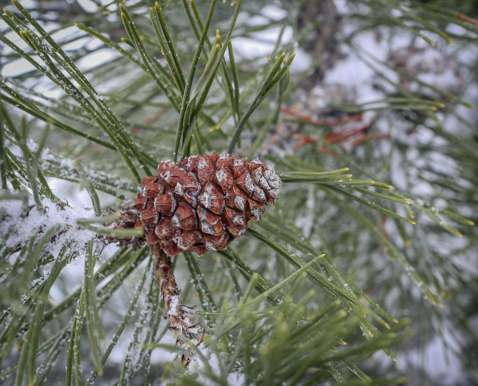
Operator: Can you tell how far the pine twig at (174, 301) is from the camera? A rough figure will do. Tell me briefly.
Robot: 5 inches.
